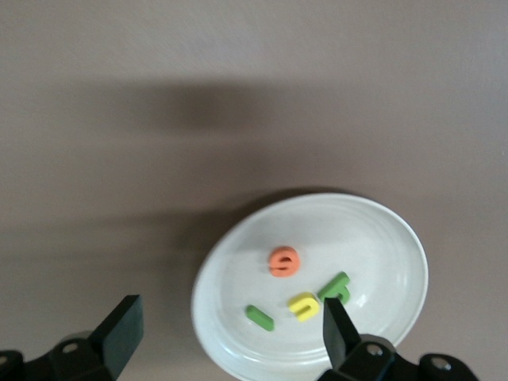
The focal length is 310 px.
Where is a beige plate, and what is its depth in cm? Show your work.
Pixel: (381, 230)
Edges: (196, 333), (418, 239)
Size in pixels = √((418 − 196)² + (333 − 239)²) = 241 px
Real size ≈ 19.3 cm
Distance = focal length × real size ÷ size in pixels = 310 × 19.3 ÷ 241 = 24.8 cm
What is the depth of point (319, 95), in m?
0.219
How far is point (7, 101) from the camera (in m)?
0.200
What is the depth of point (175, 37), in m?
0.197
